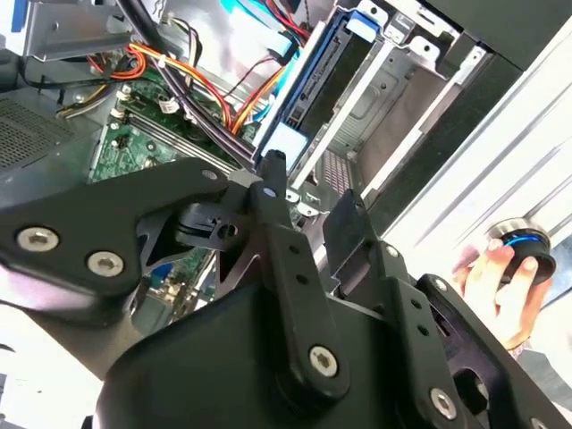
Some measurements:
* **nearer to lens (point (314, 95) / point (511, 371)):** point (511, 371)
* **spatial distance point (132, 37) to point (511, 371) (cm):** 36.0
* **larger camera distance point (132, 37) or point (352, 239):** point (132, 37)
